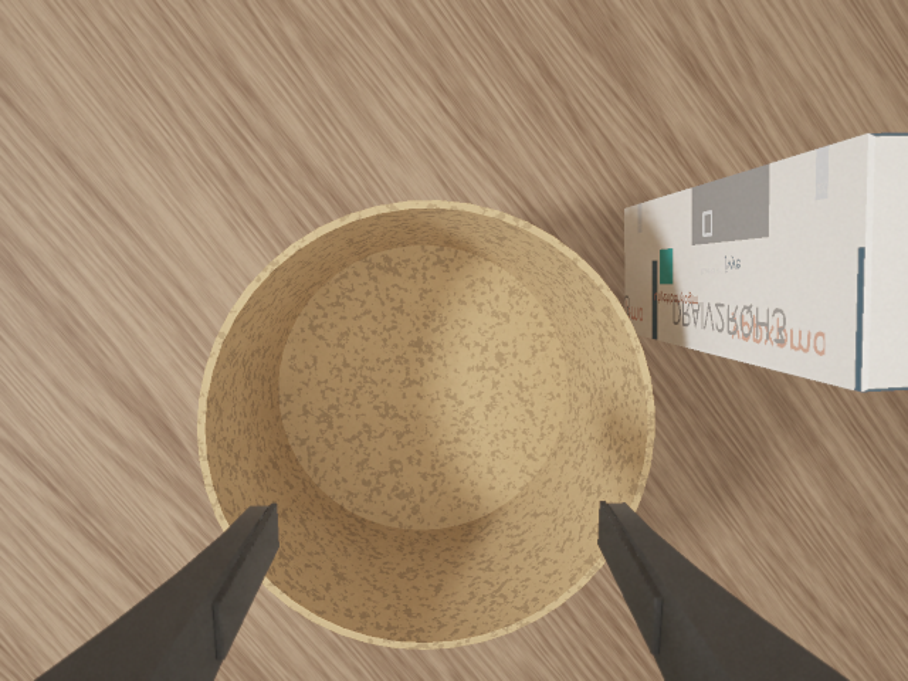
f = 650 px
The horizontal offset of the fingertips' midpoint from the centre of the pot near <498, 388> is 8 mm.
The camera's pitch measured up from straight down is 7°.
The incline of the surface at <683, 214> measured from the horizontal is 90°.
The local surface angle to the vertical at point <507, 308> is 90°.
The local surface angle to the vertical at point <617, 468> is 5°.
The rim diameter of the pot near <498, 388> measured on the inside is 126 mm.
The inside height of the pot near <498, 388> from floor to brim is 69 mm.
